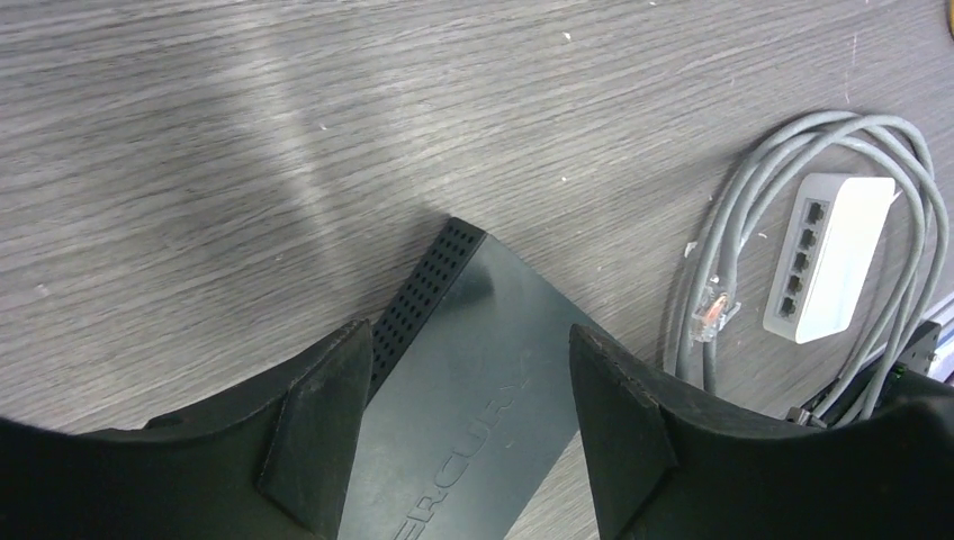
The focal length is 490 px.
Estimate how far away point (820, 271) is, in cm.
28.5
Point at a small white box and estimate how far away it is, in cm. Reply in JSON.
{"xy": [843, 201], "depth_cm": 27.4}
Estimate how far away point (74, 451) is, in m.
0.04
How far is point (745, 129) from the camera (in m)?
0.24
